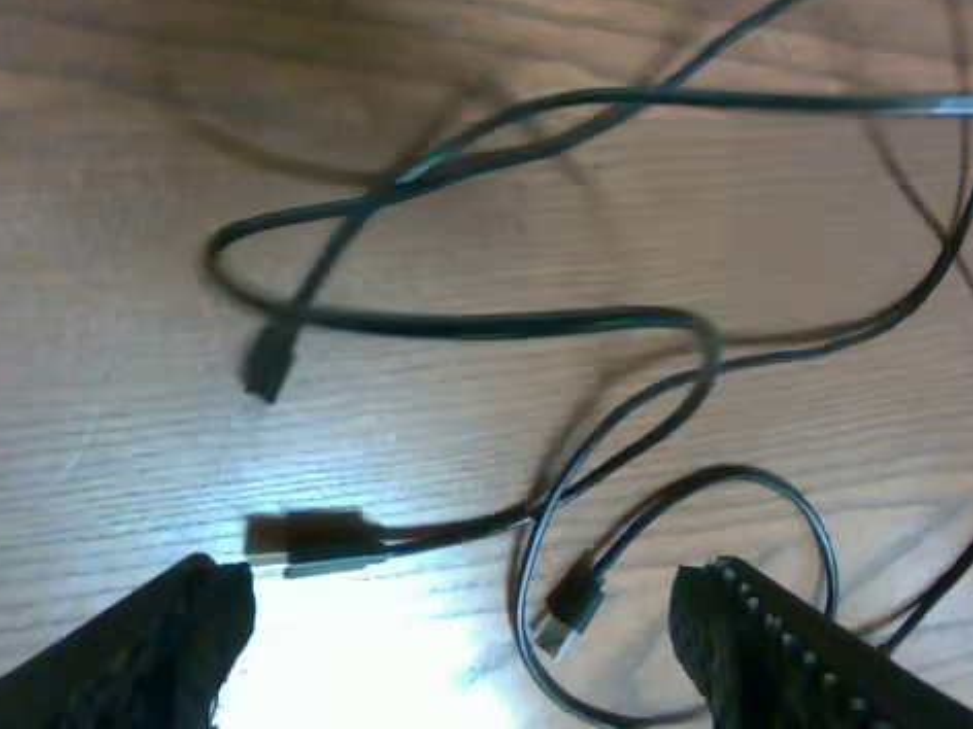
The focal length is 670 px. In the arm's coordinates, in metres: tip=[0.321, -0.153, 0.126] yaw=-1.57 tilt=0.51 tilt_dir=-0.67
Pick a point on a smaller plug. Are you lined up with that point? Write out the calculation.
Smaller plug: at (569, 604)
Where the gripper would land: (329, 434)
Error right in the image ≈ 0.091 m
Error up in the image ≈ -0.071 m
Image right, in the arm's axes = (cos(yaw), sin(yaw)) = (cos(-1.57), sin(-1.57)) = (0.001, -1.000)
Image up, in the arm's axes = (-sin(yaw), cos(yaw)) = (1.000, 0.001)
Move = error right · image right + error up · image up = 0.091 · (0.001, -1.000) + (-0.071) · (1.000, 0.001) = (-0.071, -0.091) m
Target = tip + move = (0.321, -0.153) + (-0.071, -0.091) = (0.250, -0.244) m
Distance to move = √((-0.071)² + (-0.091)²) = 0.115 m
Lined up (within 0.02 m)? 0.115 ≥ 0.02, so no
